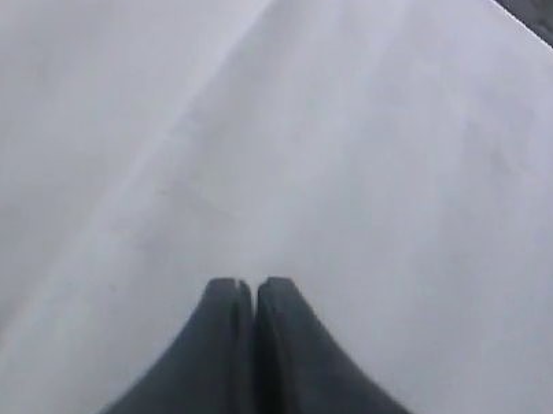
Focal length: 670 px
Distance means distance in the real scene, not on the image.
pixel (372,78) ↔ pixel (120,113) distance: 32.8 cm
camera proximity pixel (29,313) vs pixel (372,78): pixel (29,313)
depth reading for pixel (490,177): 91.8 cm
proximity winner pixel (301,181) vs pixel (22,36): pixel (22,36)
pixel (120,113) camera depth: 67.8 cm
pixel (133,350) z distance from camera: 70.0 cm
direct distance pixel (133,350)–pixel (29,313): 11.7 cm
